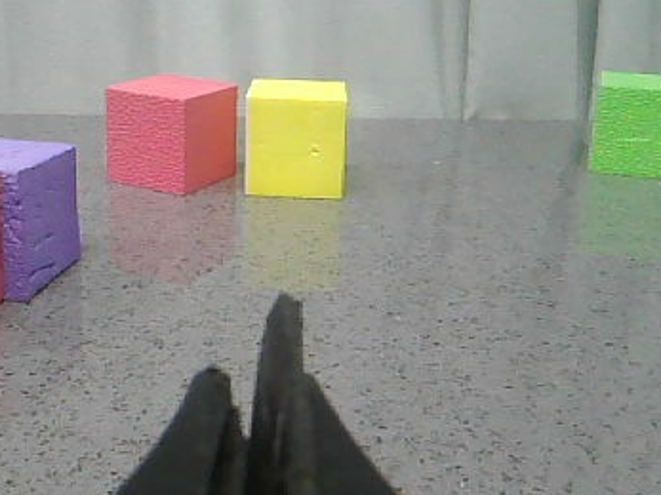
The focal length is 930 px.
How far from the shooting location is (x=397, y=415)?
1.092 feet

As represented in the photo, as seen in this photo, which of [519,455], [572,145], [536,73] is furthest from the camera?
[536,73]

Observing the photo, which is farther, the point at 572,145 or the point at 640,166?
the point at 572,145

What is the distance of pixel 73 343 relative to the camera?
14.60 inches

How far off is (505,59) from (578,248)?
12.86 inches

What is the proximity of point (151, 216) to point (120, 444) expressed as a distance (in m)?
0.238

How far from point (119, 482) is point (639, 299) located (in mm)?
266

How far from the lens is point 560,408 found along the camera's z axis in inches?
13.61

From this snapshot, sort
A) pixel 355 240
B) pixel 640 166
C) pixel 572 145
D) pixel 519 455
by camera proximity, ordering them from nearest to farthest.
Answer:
1. pixel 519 455
2. pixel 355 240
3. pixel 640 166
4. pixel 572 145

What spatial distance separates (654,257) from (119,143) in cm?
31.6

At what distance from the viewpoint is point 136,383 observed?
1.128 feet

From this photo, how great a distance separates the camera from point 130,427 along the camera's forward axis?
31.5 cm

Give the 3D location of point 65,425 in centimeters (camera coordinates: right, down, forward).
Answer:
(-9.0, 6.0, 31.3)

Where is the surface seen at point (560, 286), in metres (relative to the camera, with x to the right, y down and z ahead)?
(0.109, 0.018, 0.456)

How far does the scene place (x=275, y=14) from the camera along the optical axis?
2.497 feet

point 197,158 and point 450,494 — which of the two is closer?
point 450,494

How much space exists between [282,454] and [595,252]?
438mm

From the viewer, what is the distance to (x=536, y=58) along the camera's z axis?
79.7 centimetres

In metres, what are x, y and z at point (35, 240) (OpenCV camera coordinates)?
(-0.131, -0.003, 0.407)

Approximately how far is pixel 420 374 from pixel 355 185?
256mm

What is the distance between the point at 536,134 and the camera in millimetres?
763

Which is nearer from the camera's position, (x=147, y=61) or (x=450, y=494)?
(x=450, y=494)

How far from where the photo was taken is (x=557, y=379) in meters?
0.366
